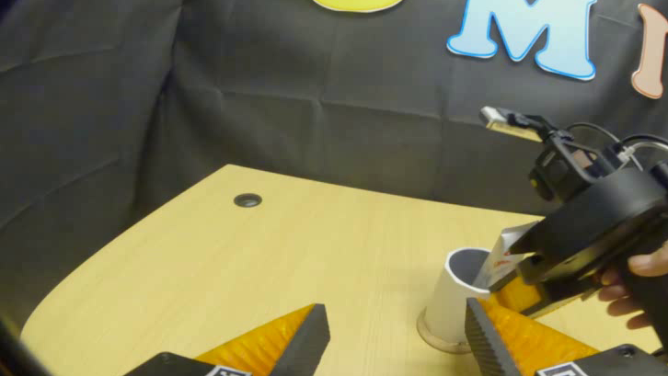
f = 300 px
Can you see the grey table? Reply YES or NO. NO
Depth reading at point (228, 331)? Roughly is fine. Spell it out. three hundred twelve millimetres
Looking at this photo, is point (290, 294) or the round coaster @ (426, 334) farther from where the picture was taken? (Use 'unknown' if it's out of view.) point (290, 294)
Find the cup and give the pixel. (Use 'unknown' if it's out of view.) (457, 295)
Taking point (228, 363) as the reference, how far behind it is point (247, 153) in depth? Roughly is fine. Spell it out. seven hundred ninety-four millimetres
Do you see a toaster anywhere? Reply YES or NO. NO
